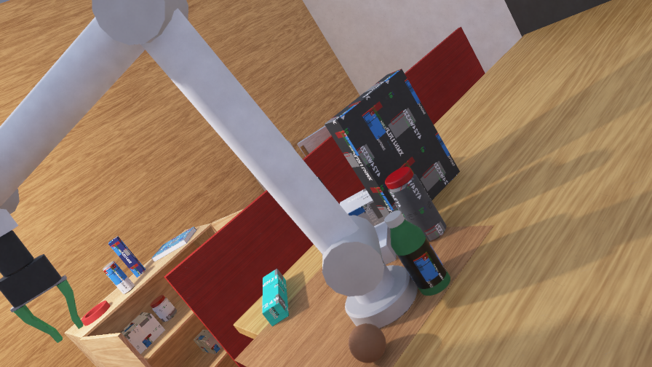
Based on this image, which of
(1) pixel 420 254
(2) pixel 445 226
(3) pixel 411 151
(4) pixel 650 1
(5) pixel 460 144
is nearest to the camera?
(1) pixel 420 254

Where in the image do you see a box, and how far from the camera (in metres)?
(391, 140), 1.025 metres

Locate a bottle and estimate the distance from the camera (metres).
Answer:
(417, 255), 0.746 metres

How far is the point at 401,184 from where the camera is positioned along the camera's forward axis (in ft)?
2.876

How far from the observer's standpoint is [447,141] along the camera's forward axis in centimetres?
134.8

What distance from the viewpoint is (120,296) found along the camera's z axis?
6.211ft

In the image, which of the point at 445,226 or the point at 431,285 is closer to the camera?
the point at 431,285

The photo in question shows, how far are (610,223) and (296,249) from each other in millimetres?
995

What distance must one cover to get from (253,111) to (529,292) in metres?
0.472

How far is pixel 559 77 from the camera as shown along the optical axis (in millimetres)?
1275

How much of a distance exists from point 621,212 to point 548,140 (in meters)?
0.346

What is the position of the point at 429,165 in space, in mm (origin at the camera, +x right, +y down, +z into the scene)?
(237, -41, 1076)

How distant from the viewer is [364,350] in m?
0.685

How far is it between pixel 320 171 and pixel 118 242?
0.968 meters

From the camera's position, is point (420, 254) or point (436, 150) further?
point (436, 150)

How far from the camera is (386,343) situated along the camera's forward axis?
73.3 cm

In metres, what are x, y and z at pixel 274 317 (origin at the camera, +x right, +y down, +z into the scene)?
(-0.108, 0.282, 0.988)

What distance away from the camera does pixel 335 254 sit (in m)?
0.739

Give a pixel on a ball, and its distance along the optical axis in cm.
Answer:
[367,343], 68.6 cm

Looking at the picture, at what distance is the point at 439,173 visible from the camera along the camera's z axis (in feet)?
3.577

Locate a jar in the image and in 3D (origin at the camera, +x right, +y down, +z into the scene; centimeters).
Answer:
(415, 202), at (16.8, 3.6, 88.5)
